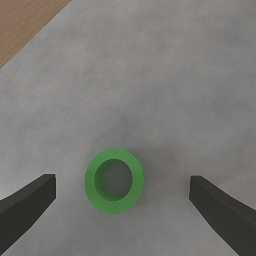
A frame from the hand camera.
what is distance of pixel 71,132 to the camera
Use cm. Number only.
14.7
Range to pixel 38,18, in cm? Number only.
193.4
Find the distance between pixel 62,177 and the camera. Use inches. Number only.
5.2
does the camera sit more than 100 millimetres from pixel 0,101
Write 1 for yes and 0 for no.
1
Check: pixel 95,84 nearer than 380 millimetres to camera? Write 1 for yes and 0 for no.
1
